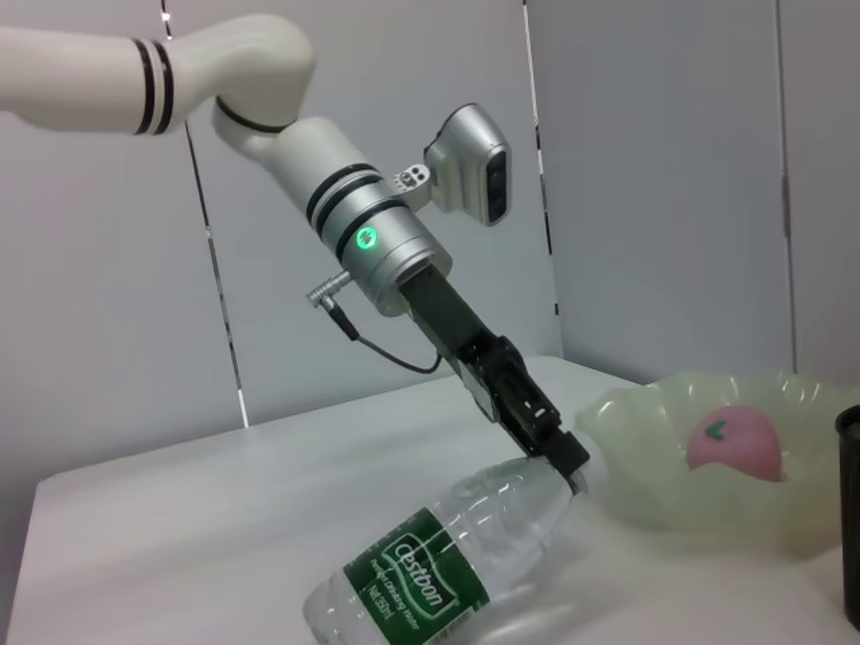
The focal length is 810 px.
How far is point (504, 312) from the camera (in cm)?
102.0
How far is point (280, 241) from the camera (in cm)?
91.2
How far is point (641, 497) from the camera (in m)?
0.55
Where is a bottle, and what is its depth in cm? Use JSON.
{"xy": [464, 550], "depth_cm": 42.2}
